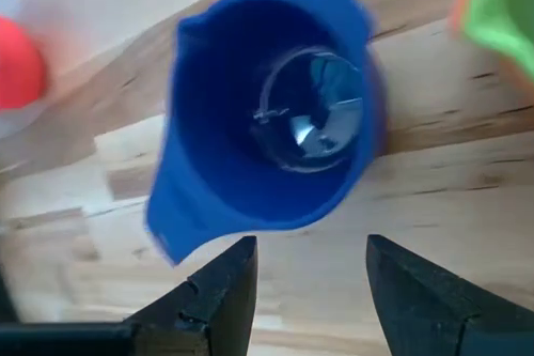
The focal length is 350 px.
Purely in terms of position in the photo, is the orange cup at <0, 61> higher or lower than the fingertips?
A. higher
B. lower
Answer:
A
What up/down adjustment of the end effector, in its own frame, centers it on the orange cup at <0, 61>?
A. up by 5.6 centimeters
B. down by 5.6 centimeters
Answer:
A
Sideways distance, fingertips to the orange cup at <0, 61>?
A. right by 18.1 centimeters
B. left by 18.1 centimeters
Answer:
B
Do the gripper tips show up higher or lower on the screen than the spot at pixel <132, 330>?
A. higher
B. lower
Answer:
A
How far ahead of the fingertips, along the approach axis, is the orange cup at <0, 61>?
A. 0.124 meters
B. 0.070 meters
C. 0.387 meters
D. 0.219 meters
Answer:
A
